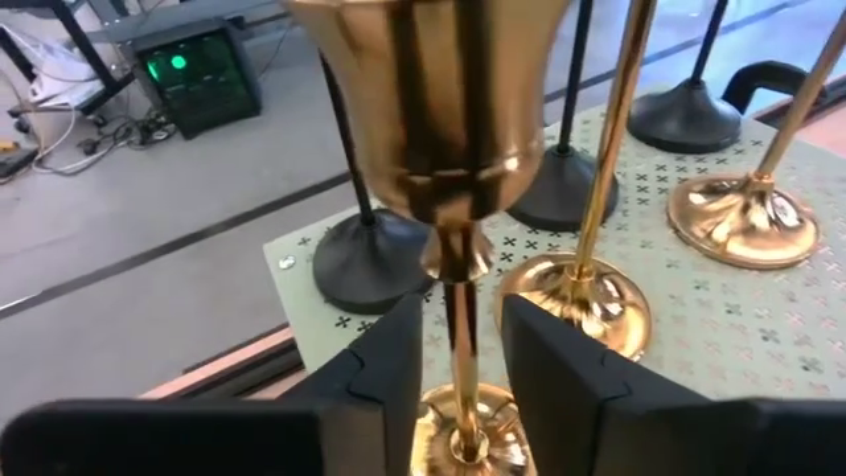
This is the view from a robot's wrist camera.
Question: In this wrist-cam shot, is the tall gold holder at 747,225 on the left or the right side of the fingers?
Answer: Right for the tall gold holder at 747,225.

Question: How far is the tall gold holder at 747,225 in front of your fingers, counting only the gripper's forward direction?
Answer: The tall gold holder at 747,225: 11.1cm.

